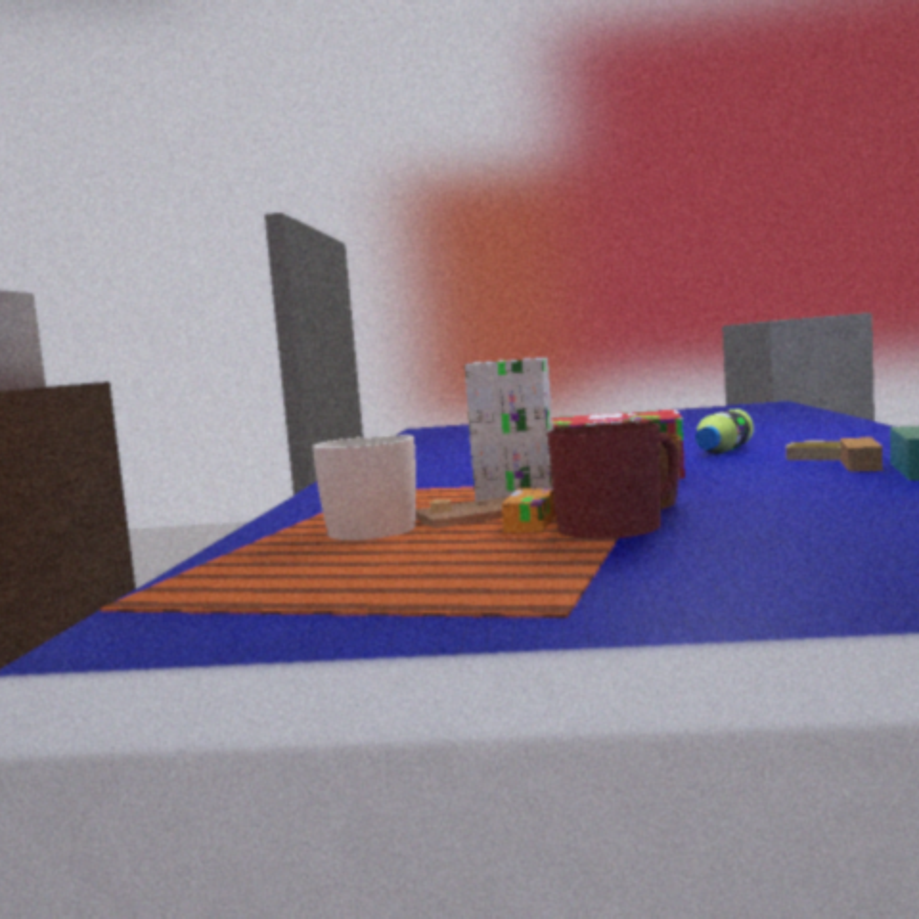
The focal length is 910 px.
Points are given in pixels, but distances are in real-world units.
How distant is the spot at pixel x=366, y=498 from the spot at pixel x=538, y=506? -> 155 mm.
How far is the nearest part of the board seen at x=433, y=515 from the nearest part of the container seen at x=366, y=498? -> 9 mm.
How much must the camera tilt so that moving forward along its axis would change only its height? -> 83 deg.
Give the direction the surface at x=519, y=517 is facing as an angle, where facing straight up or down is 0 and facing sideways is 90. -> 90 deg.
